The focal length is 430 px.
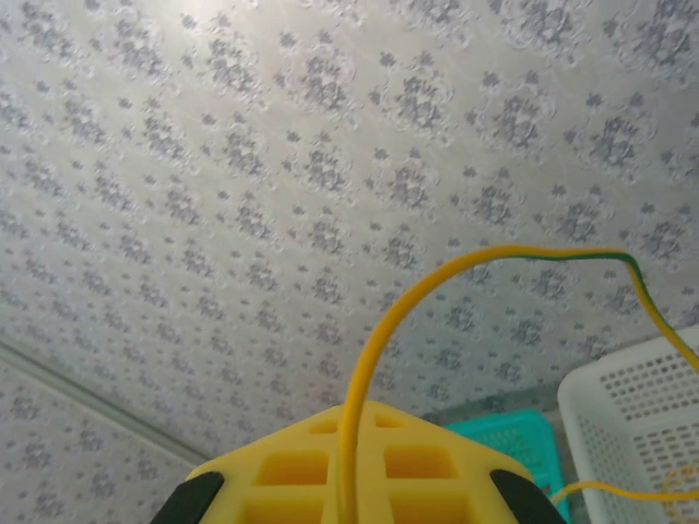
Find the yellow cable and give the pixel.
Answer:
(492,252)

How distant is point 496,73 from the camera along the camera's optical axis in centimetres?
34.9

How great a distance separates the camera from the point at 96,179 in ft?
1.614

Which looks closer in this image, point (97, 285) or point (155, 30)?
point (155, 30)

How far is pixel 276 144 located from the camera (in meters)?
0.425

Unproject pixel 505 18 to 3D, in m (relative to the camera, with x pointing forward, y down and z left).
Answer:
(0.322, -0.186, -0.117)

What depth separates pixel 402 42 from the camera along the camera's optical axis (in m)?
0.345

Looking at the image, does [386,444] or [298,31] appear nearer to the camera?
[386,444]

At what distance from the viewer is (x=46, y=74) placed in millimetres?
416

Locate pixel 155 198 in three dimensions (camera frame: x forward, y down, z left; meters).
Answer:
(0.496, -0.075, 0.228)

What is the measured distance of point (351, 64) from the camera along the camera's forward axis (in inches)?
14.32

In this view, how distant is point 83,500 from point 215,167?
0.713m

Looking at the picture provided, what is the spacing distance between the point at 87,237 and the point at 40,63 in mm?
224

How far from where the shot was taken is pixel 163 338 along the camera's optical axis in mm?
687

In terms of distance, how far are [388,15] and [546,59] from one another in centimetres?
13.0

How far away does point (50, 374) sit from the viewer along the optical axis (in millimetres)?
803

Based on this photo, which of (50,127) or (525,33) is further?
(50,127)

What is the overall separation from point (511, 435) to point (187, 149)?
530 mm
